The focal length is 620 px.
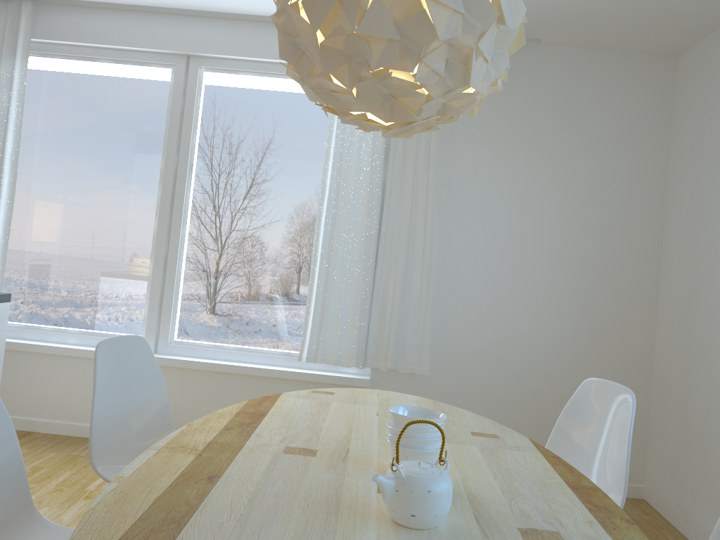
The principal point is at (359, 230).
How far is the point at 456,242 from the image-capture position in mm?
3842

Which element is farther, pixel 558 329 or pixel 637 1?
pixel 558 329

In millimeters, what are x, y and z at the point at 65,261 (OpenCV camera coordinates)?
(-1897, 196, 4011)

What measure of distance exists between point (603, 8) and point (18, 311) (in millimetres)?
3936

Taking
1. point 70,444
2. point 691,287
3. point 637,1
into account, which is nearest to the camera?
point 637,1

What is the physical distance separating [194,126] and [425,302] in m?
1.85

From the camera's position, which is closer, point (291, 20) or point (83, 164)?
point (291, 20)

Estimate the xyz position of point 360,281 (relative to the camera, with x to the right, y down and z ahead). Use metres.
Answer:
(0.00, 0.30, 3.72)

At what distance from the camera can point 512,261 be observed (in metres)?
3.83

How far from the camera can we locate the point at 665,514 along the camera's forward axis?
3.45m

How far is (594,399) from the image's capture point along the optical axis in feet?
7.83

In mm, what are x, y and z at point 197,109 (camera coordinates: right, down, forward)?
(-1050, -783, 4015)

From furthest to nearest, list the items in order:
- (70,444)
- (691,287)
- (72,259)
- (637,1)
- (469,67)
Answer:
1. (72,259)
2. (70,444)
3. (691,287)
4. (637,1)
5. (469,67)

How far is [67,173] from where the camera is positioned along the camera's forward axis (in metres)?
4.04

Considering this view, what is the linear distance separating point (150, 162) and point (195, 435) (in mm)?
2643

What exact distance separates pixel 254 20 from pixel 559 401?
3032 millimetres

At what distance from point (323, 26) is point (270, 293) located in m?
2.75

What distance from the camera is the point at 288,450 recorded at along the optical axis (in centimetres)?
170

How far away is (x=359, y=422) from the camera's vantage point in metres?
2.07

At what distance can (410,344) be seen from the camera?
374cm

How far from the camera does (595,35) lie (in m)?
3.65

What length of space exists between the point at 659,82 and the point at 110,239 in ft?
11.8
